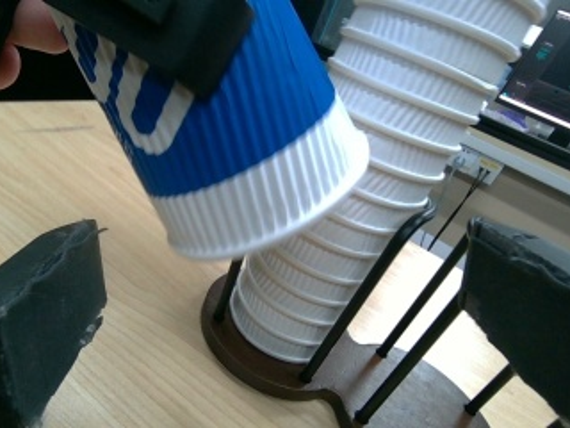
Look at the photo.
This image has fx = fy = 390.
### How much further away from here is point (4, 254) than point (180, 175)?
A: 18.9 cm B: 43.9 cm C: 28.8 cm D: 12.4 cm
D

### How much further away from here is point (309, 396) than point (0, 75)?
A: 2.3 cm B: 10.4 cm C: 6.3 cm D: 3.8 cm
B

### How much further away from here is point (430, 293) than point (219, 65)?
A: 16.5 cm B: 32.4 cm
A

